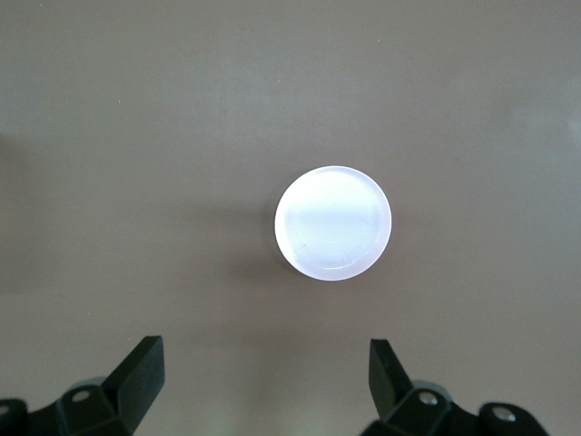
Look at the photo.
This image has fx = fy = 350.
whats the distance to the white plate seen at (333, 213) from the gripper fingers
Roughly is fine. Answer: ~16 inches
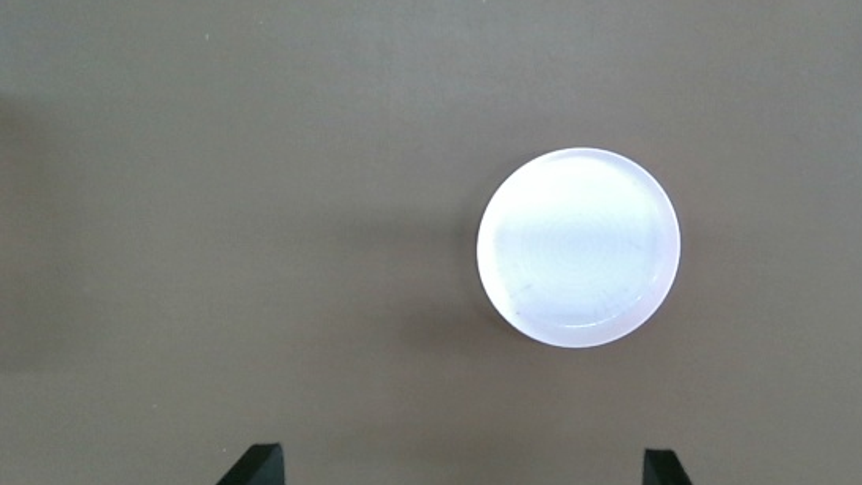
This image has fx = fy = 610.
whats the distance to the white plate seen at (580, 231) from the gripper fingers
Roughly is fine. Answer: ~16 inches
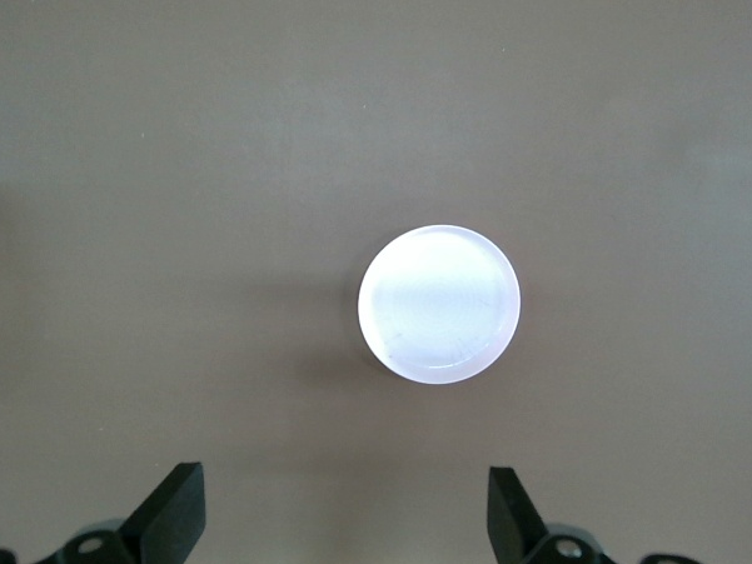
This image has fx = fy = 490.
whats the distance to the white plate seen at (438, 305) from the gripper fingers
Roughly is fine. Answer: ~16 inches
